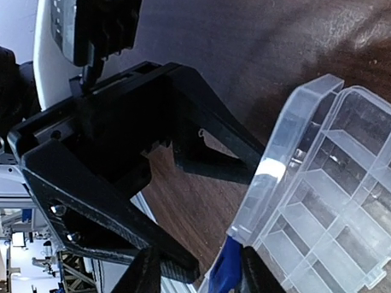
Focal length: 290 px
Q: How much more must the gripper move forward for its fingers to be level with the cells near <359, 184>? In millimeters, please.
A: 34 mm ahead.
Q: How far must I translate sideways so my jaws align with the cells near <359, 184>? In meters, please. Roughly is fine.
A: Close to 0.08 m to the right.
